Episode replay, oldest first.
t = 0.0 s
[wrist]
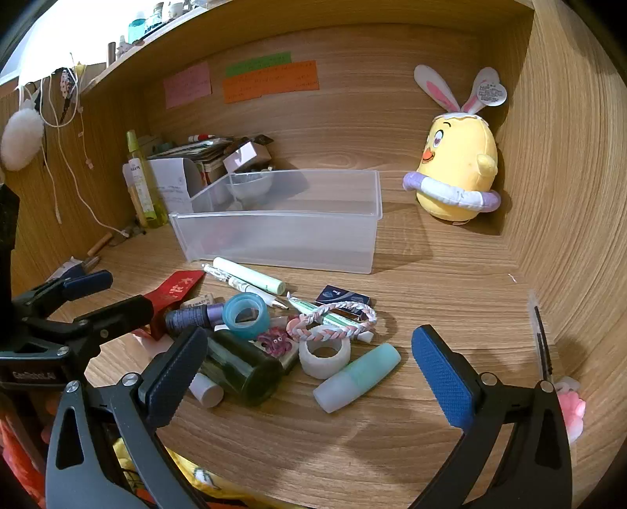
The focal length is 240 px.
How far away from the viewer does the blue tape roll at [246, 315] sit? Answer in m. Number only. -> 0.207
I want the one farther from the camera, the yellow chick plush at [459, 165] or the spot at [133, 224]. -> spot at [133, 224]
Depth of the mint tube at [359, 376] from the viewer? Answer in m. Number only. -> 0.154
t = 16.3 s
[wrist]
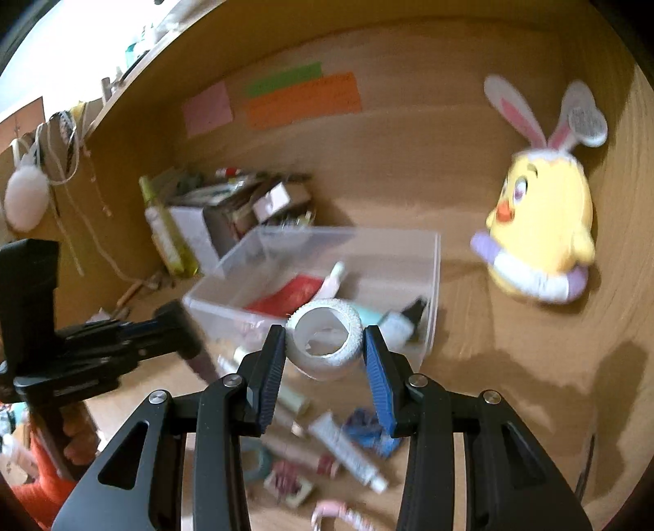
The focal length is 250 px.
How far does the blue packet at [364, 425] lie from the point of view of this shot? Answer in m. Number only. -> 0.181
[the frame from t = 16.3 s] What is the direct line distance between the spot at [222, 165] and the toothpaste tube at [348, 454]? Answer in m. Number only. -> 0.530
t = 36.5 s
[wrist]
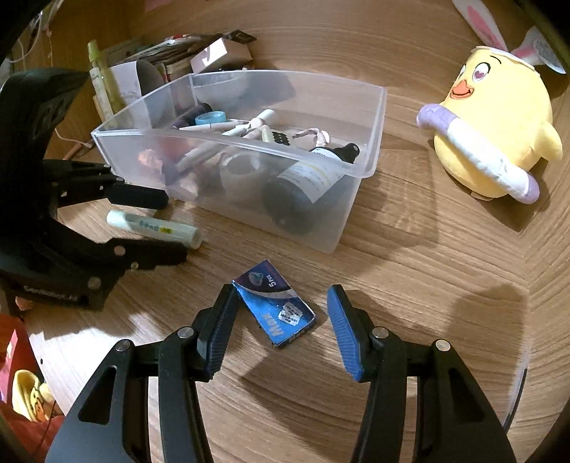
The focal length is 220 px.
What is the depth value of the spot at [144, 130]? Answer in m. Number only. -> 0.118
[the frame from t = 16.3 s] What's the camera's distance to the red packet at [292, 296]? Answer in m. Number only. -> 0.328
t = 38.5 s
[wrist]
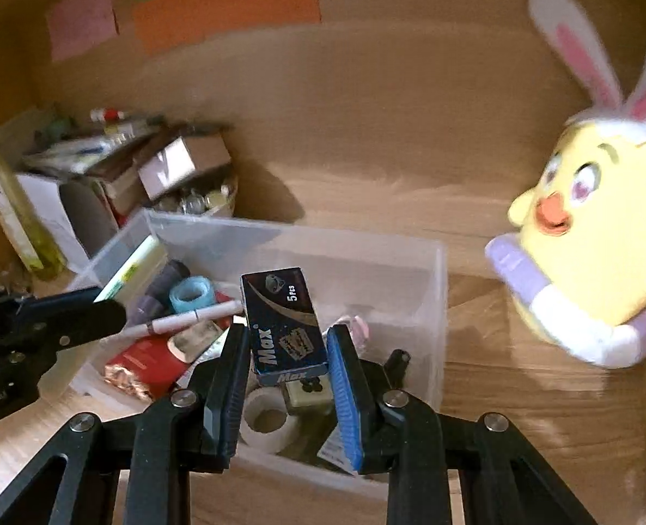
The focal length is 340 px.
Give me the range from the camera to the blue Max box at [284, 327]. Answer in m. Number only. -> 0.126
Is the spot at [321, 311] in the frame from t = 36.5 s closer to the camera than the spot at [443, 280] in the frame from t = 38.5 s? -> yep
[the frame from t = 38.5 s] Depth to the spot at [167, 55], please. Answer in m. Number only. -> 0.283
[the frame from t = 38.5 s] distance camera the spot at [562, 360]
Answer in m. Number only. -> 0.215
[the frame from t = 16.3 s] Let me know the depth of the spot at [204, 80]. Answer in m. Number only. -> 0.314
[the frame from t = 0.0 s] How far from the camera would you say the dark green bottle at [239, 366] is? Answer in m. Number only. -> 0.142
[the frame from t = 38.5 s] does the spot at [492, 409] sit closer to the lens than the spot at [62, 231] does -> yep
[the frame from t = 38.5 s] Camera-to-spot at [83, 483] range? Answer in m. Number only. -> 0.042
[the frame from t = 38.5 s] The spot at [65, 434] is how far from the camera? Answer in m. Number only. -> 0.053
